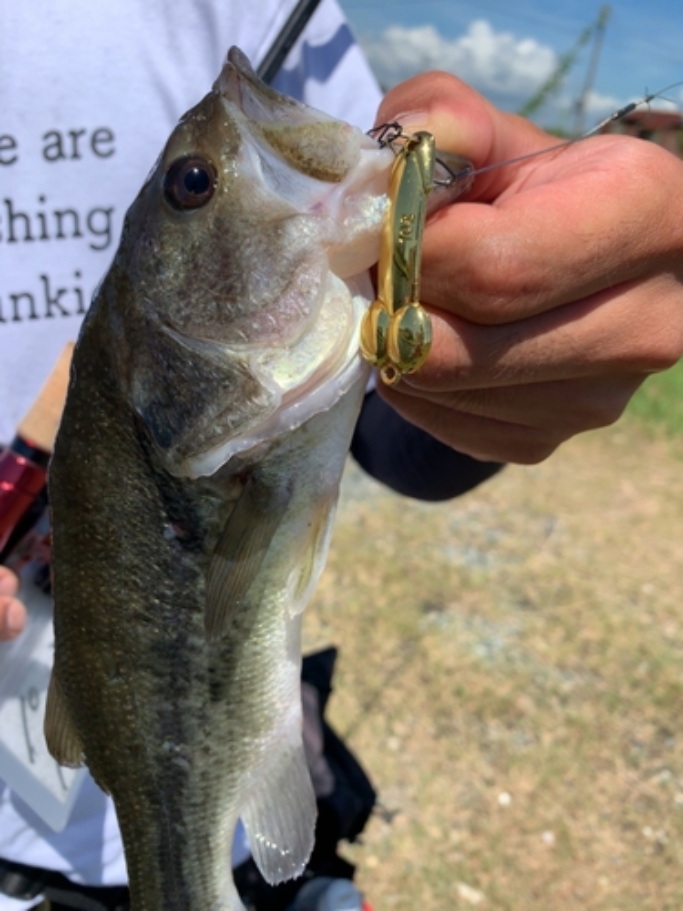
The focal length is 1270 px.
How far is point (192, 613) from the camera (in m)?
0.379
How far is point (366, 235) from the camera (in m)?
0.329
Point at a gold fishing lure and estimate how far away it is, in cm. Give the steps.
Position in the image: (401, 268)
Opposite edges: (390, 385), (416, 133)
Size in the image = √((416 - 390)² + (385 - 133)²) = 253 px
Real size ≈ 6.3 cm
Distance from the camera = focal length × real size / size in the image = 1270 × 6.3 / 253 = 31.6 cm
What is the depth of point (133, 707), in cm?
39.3
